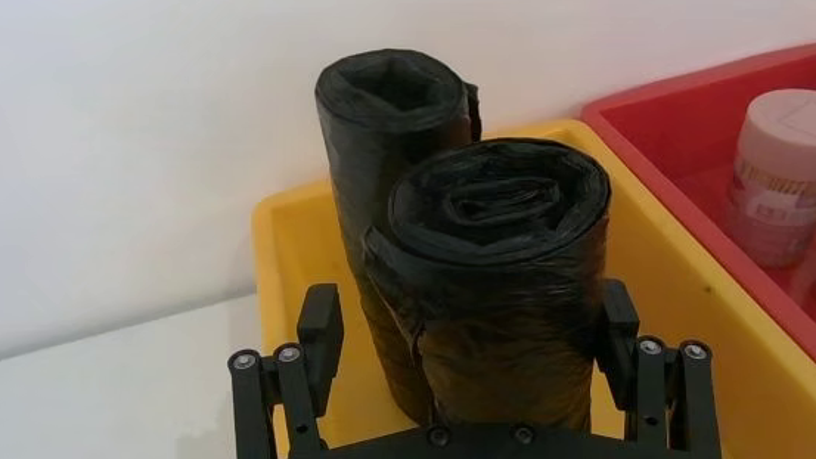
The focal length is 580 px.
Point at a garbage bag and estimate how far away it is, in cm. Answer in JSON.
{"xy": [484, 257], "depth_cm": 12.9}
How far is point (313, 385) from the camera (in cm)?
14.6
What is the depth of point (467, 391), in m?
0.151
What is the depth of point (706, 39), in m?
0.330
